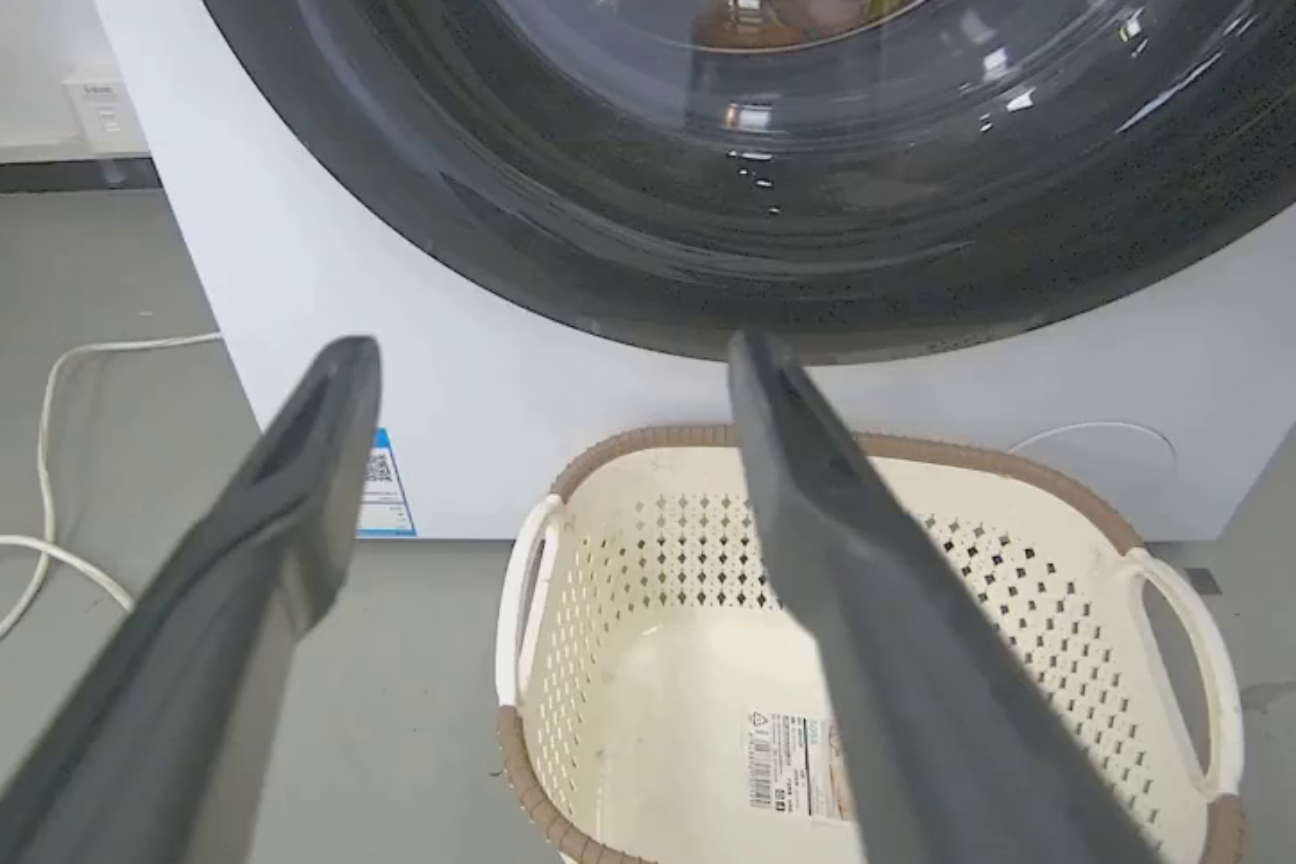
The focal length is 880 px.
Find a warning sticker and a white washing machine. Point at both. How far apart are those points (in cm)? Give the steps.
Warning sticker: pixel (797, 777), depth ≈ 49.0 cm
White washing machine: pixel (901, 20), depth ≈ 38.8 cm
Gap across the image ≈ 39.4 cm
Depth gap = 49.0 - 38.8 = 10.2 cm
Straight-line distance = √(gap across the image² + depth gap²) = √(39.4² + 10.2²) = 40.7 cm
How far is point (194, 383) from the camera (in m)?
0.803
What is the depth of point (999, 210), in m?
0.369
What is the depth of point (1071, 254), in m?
0.375
